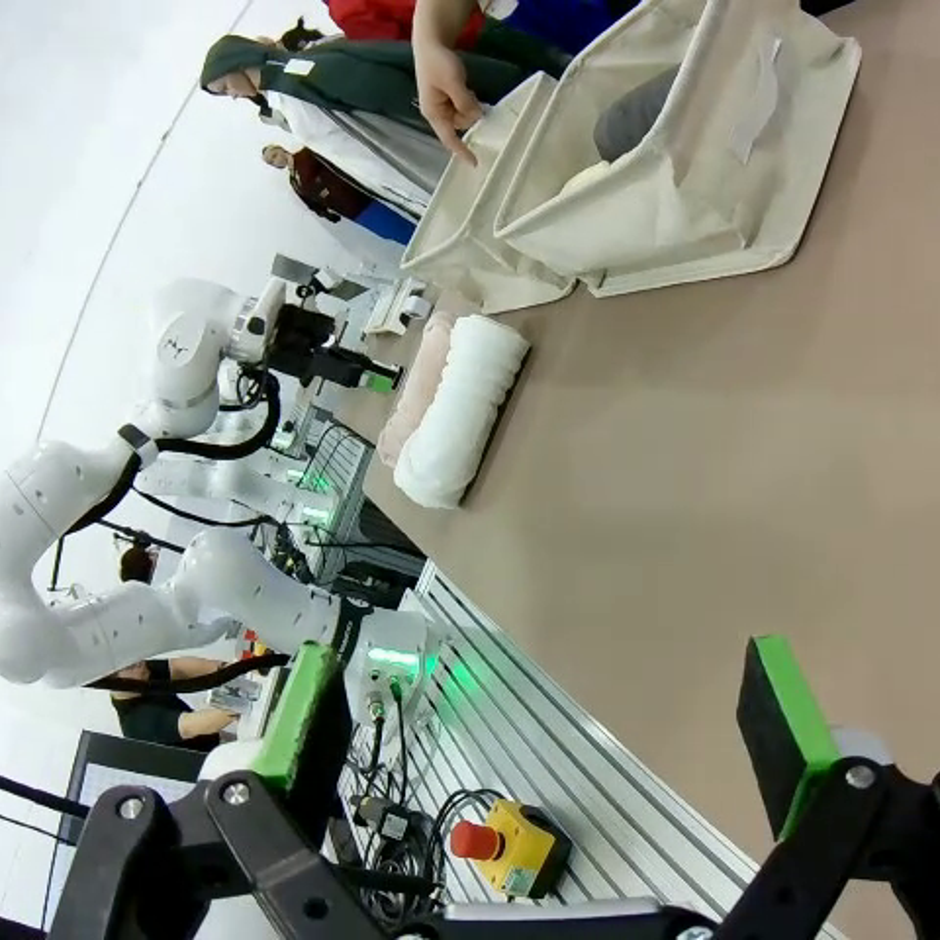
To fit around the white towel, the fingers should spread 6.9 centimetres.
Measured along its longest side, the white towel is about 20.7 centimetres.
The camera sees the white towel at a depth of 73.1 centimetres.
